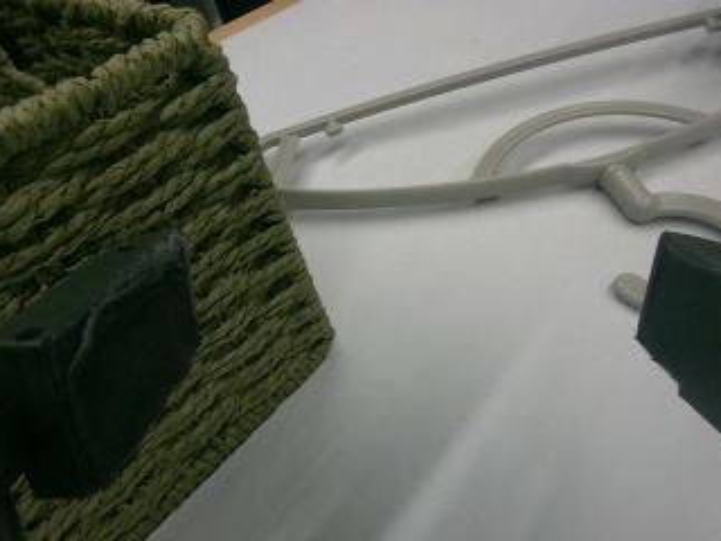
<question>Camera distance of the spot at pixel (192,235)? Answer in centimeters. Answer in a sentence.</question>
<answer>The camera is separated from the spot at pixel (192,235) by 12.4 cm.</answer>
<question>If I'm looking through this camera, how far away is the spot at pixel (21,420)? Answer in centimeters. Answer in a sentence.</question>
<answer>In this image, the depth of the spot at pixel (21,420) is roughly 6.3 cm.</answer>
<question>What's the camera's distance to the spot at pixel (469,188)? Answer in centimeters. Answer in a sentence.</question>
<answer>The range from the camera to the spot at pixel (469,188) is 23.2 cm.</answer>
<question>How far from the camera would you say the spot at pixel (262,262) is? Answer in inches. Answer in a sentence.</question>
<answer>From the lens, the spot at pixel (262,262) is about 5.8 in away.</answer>
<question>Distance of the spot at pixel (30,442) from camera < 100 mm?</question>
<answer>Yes</answer>
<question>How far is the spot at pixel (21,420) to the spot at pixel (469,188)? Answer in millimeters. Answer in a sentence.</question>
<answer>The segment joining the spot at pixel (21,420) and the spot at pixel (469,188) has a length of 202 mm.</answer>
